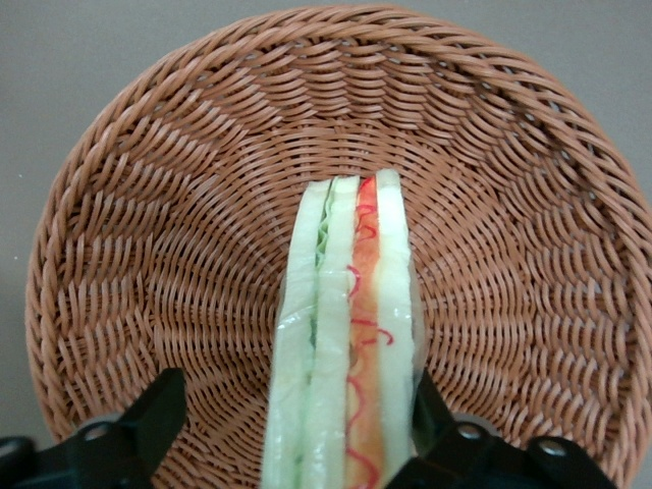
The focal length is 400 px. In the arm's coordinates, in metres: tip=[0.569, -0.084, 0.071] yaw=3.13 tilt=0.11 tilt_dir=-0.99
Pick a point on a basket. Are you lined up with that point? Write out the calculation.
Basket: at (161, 241)
Spot straight below the gripper: (299, 376)
Offset right in the picture ≈ -0.085 m
Offset up in the picture ≈ 0.053 m
Picture right, in the arm's axes = (cos(yaw), sin(yaw)) = (cos(3.13), sin(3.13)) = (-1.000, 0.012)
Picture up, in the arm's axes = (-sin(yaw), cos(yaw)) = (-0.012, -1.000)
Move = offset right * picture right + offset up * picture up = -0.085 * (-1.000, 0.012) + 0.053 * (-0.012, -1.000) = (0.084, -0.054) m
Target = tip + move = (0.569, -0.084) + (0.084, -0.054) = (0.653, -0.138) m
Length of the move = sqrt(0.084^2 + (-0.054)^2) = 0.100 m
Lined up (within 0.02 m)? 0.100 >= 0.02, so no
